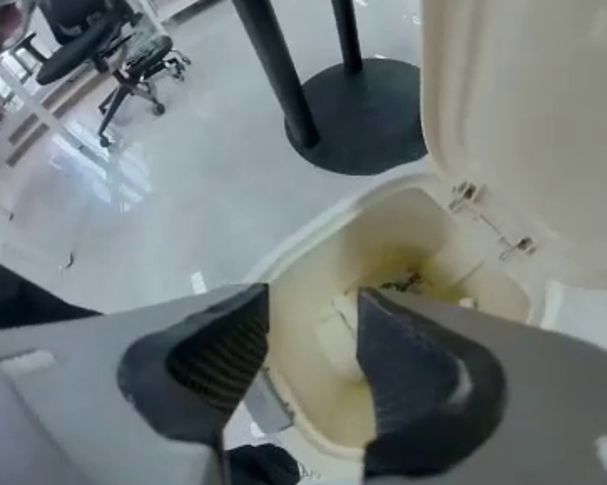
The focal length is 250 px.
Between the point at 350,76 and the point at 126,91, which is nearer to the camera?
the point at 350,76

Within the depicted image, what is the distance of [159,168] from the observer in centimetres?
95.2

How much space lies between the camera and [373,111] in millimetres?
641

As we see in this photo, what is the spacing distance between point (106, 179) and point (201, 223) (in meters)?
0.690

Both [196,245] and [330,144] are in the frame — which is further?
[196,245]

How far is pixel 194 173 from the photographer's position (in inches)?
34.85

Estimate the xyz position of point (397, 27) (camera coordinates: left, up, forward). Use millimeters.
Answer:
(-431, 939, 818)

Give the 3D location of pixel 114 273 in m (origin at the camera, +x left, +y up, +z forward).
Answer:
(0.701, -0.151, 0.859)

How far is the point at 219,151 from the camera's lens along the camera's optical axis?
2.893 ft

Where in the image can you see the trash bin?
(313, 378)

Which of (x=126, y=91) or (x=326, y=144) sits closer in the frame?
(x=326, y=144)

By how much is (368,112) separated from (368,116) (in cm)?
1.2

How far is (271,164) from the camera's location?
800 mm

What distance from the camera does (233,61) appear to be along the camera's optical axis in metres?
1.059

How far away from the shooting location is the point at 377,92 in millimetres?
657

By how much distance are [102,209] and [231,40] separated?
3.777 ft

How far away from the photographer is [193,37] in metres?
1.278

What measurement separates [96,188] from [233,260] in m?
0.904
